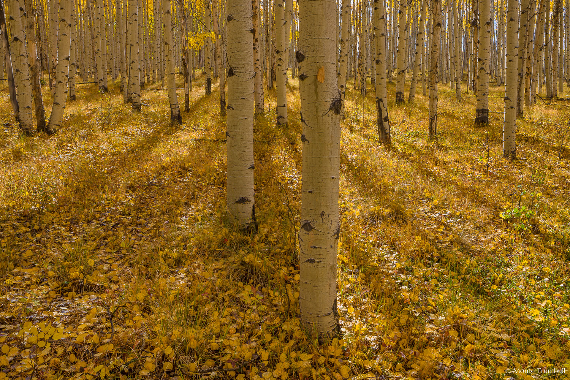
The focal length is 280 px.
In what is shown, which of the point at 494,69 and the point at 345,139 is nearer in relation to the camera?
the point at 345,139

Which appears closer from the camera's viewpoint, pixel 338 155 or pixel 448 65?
pixel 338 155

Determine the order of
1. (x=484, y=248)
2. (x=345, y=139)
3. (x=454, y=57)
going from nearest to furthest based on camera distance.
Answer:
(x=484, y=248)
(x=345, y=139)
(x=454, y=57)

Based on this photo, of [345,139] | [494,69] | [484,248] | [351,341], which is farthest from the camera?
[494,69]

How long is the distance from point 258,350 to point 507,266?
9.52ft

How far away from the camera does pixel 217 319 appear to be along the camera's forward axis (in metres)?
2.24

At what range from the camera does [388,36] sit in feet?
109

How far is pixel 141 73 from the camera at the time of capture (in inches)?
888

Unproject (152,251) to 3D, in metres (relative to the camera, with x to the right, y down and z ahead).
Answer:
(-1.55, 0.72, 3.29)

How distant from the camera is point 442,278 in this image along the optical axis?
297 cm

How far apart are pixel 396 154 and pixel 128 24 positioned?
40.8 ft

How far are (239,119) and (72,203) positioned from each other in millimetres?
3002

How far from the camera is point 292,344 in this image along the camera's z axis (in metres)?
2.08

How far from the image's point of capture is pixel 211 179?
523 centimetres

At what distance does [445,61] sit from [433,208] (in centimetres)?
2988

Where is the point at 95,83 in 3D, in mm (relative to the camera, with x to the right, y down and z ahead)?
(-13145, -7423, 19422)

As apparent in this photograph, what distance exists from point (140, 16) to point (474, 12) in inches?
1079

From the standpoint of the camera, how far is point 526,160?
20.1 ft

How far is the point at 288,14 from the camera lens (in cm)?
1073

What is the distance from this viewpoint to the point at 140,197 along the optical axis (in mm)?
4637

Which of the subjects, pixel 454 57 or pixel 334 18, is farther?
pixel 454 57

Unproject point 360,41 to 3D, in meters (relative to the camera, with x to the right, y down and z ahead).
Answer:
(5.47, -10.79, 20.30)

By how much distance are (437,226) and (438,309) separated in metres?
1.65
